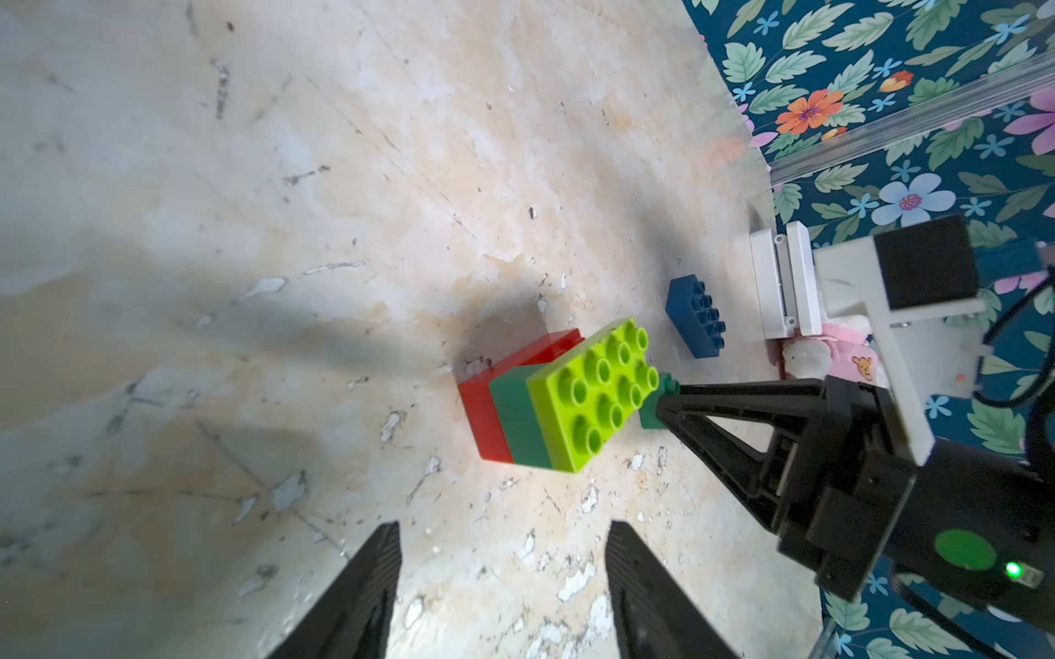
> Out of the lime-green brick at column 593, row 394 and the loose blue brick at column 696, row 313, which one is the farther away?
The loose blue brick, by depth.
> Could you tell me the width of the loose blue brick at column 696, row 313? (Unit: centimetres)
About 3.3 cm, judging by the image.
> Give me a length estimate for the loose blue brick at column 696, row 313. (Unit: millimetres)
73 mm, roughly.
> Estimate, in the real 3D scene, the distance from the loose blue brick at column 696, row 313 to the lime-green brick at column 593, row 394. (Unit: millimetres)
198 mm
